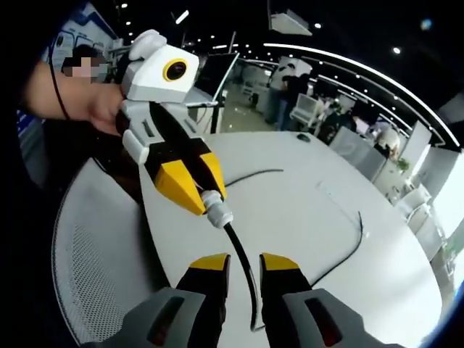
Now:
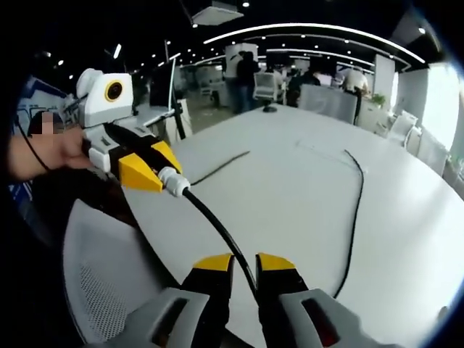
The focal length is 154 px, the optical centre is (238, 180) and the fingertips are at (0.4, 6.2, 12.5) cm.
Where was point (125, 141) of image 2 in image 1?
[171, 138]
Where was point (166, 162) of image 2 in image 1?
[213, 182]
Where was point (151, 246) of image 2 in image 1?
[150, 230]
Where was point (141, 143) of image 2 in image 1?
[189, 147]
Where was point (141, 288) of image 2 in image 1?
[127, 267]
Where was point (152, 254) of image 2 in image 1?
[148, 238]
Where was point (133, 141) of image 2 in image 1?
[181, 141]
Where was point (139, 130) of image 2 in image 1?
[188, 125]
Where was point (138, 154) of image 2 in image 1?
[185, 162]
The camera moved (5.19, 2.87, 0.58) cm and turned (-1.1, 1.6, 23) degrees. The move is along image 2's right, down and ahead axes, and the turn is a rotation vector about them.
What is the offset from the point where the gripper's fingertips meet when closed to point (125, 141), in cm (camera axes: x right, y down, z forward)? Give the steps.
In image 1: (171, 138)
Lens distortion: too large to triangulate
Depth ≈ 14.8 cm
Right of the camera ≈ -14.1 cm
Down from the camera ≈ -4.8 cm
From the fingertips = (right, down, depth) - fingertips = (-14.1, -4.8, 14.8) - (0.4, 6.2, 12.5) = (-14.5, -11.0, 2.3) cm
Would closing now pinch that exact spot? no
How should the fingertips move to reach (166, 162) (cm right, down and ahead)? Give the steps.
In image 1: (213, 182)
Lens distortion: too large to triangulate
Depth ≈ 14.1 cm
Right of the camera ≈ -7.3 cm
Down from the camera ≈ -1.8 cm
From the fingertips = (right, down, depth) - fingertips = (-7.3, -1.8, 14.1) - (0.4, 6.2, 12.5) = (-7.7, -8.0, 1.6) cm
Would closing now pinch that exact spot? no
